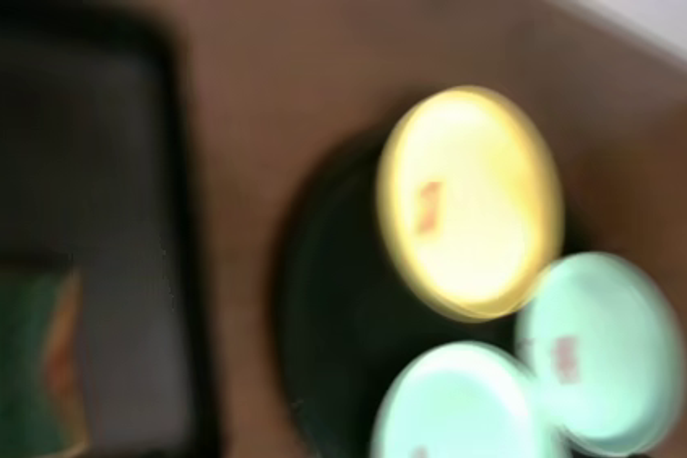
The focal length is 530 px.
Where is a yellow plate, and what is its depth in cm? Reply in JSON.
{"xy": [468, 189], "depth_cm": 45.1}
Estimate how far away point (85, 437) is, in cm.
27.0
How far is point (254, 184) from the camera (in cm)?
35.7
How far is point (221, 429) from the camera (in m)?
0.306
